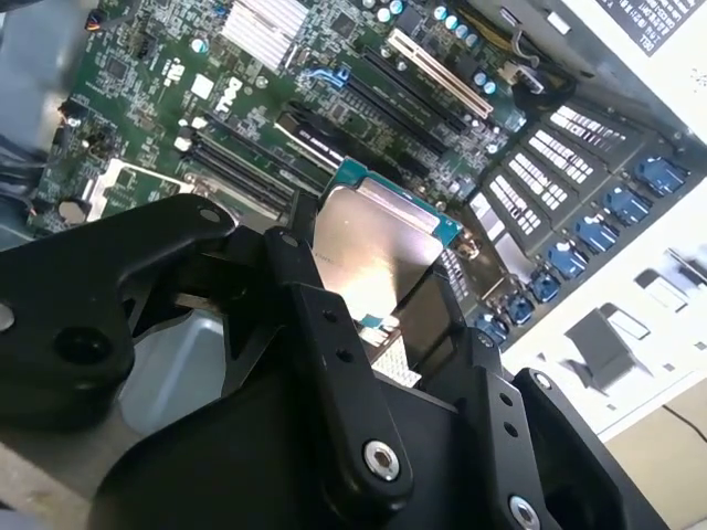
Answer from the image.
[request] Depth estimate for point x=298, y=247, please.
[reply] The depth is 114mm.
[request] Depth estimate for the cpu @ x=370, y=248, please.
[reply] The depth is 145mm.
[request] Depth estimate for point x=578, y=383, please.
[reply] The depth is 499mm.
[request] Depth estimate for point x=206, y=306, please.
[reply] The depth is 104mm.
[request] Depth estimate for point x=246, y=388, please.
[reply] The depth is 75mm.
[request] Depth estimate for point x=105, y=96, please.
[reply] The depth is 310mm.
